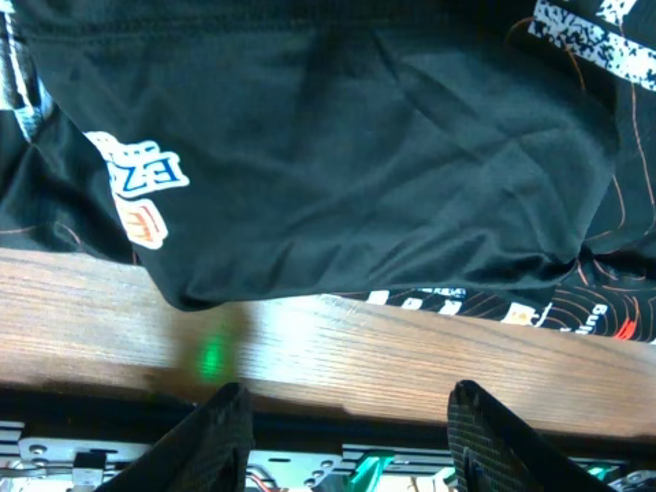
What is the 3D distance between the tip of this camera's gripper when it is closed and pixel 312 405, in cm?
23.5

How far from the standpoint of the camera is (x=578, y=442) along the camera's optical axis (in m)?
0.413

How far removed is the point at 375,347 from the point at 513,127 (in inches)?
6.14

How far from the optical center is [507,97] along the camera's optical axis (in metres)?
0.155

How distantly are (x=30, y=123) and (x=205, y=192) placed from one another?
6.1cm

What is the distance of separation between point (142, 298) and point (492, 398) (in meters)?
0.187

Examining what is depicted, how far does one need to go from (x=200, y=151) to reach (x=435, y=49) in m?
0.088

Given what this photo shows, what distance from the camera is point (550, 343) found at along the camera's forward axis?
28.4 cm

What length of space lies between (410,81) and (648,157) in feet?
0.406

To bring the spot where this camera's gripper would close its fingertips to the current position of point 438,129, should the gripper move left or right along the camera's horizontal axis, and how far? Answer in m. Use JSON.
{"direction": "right", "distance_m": 0.037}

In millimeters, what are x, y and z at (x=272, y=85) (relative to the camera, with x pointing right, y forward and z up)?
(-18, 148, 53)

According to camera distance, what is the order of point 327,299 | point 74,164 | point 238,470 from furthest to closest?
1. point 327,299
2. point 74,164
3. point 238,470

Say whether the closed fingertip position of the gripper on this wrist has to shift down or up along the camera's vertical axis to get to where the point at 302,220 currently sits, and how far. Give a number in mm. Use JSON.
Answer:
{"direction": "up", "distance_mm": 44}

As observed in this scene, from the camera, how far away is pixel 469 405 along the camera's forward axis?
7.9cm

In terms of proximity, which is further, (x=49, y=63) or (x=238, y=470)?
(x=49, y=63)

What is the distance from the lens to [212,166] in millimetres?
164

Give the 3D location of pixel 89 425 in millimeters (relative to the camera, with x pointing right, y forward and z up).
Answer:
(-144, 274, -109)

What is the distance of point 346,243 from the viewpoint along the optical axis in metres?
0.194

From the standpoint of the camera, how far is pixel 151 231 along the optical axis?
0.587ft

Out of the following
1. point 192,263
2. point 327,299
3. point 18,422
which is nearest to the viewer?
point 192,263

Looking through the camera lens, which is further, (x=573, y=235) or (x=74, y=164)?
(x=573, y=235)

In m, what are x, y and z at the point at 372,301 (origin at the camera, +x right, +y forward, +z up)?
(0.024, 0.234, -0.029)

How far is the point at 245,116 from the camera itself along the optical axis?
0.154m

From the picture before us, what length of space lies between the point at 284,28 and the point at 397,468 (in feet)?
1.117

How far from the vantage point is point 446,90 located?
0.504 ft

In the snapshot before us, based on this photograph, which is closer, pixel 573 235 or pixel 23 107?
pixel 23 107

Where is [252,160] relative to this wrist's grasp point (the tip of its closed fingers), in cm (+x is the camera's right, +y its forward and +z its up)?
(-3.2, 6.9, 6.5)
